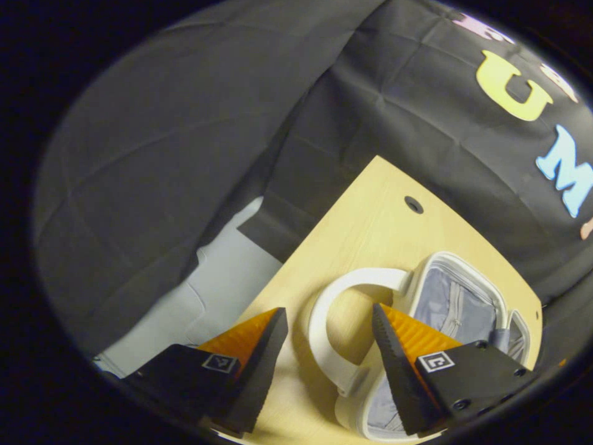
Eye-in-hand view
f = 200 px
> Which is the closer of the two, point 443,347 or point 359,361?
point 443,347
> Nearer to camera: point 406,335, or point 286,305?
point 406,335
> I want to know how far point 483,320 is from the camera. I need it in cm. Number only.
19.4
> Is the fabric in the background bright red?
No, the fabric in the background is black.
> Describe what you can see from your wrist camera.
Your two black and orange gripper fingers are over a light wooden surface holding a white-framed container with clear panels and a curved white handle, with black fabric and colorful letters in the background.
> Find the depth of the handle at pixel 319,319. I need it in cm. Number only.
18.1
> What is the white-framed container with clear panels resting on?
It is resting on a light wooden surface.
